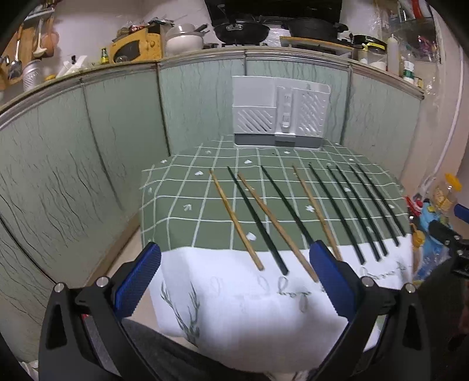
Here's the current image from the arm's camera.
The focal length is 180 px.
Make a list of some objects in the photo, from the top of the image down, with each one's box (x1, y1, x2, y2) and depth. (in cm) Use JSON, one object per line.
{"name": "black chopstick", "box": [308, 163, 366, 265], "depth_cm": 22.3}
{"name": "wooden chopstick", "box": [292, 165, 343, 261], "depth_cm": 21.6}
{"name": "black chopstick", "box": [261, 165, 314, 246], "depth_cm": 22.1}
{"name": "black chopstick", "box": [227, 166, 289, 275], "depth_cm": 19.8}
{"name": "wooden chopstick", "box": [209, 169, 264, 271], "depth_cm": 20.6}
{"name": "wooden chopstick", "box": [238, 172, 319, 283], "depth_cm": 19.0}

